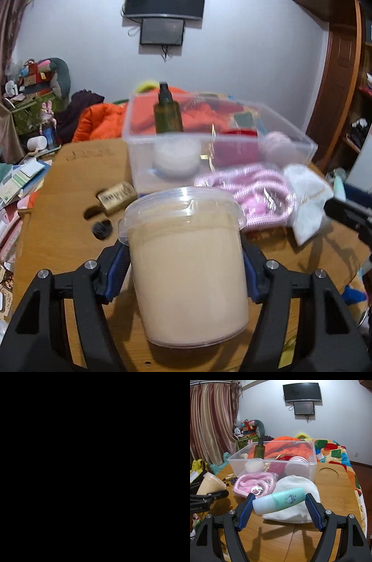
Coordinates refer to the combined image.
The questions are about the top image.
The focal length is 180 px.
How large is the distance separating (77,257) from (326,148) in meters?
2.502

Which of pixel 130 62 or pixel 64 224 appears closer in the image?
pixel 64 224

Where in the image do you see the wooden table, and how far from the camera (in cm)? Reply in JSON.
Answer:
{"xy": [67, 206], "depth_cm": 17.0}

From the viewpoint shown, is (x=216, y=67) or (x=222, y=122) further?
(x=216, y=67)

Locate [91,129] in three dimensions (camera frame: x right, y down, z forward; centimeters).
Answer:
(-26.1, -15.8, 42.0)

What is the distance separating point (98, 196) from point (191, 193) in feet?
0.456

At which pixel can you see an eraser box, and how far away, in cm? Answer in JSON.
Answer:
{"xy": [116, 195], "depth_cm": 17.8}

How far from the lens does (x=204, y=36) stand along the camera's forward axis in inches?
49.48

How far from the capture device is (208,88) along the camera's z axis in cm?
165.7

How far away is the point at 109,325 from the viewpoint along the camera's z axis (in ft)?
0.309

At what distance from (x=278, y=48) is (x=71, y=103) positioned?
2124mm

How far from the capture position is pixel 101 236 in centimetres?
15.1

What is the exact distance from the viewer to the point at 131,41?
118.5cm

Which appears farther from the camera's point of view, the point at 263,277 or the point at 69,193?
the point at 69,193

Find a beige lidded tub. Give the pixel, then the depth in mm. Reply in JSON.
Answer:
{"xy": [186, 266], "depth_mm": 61}

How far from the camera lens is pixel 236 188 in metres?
0.176

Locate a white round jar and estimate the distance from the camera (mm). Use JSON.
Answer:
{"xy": [176, 158], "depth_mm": 171}

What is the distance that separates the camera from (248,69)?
1532 millimetres

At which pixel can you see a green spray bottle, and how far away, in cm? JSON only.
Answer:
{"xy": [168, 114], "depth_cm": 23.5}

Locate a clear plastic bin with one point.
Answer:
(210, 149)

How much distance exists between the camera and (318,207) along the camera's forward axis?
7.01 inches

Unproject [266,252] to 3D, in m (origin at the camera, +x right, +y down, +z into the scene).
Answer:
(0.083, 0.068, 0.159)

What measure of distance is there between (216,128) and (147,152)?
0.206 m
